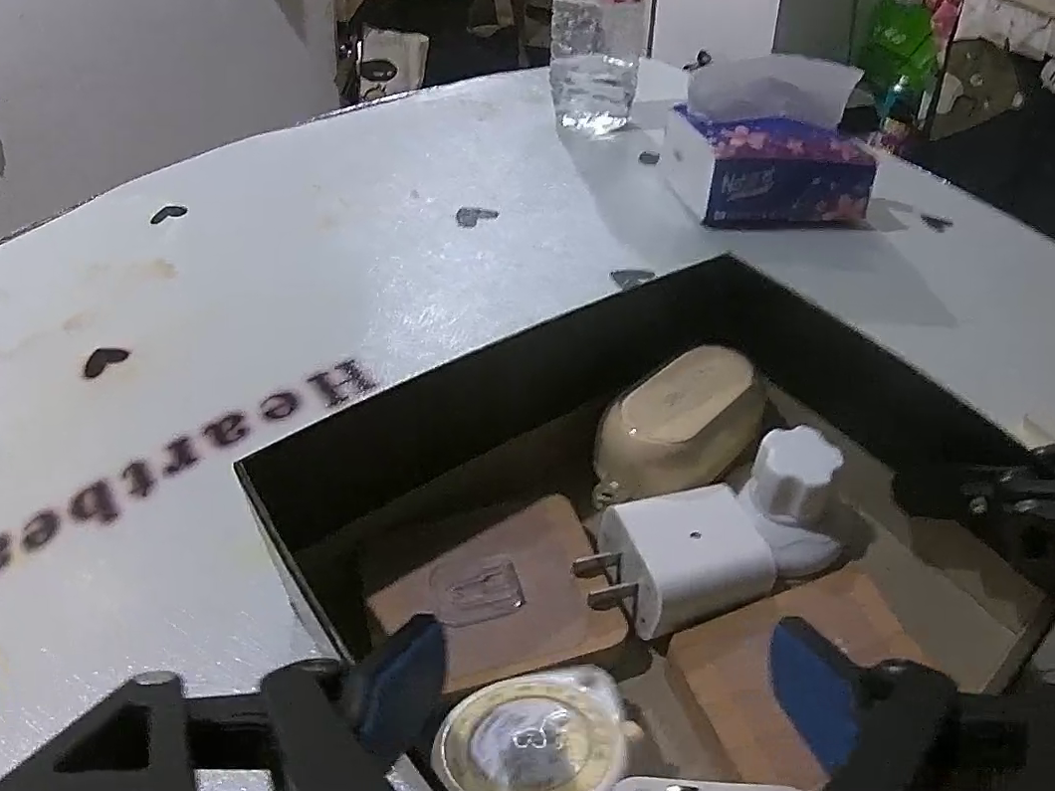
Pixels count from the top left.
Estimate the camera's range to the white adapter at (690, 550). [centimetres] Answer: 21.7 centimeters
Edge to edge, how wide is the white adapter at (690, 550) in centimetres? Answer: 4.6 centimeters
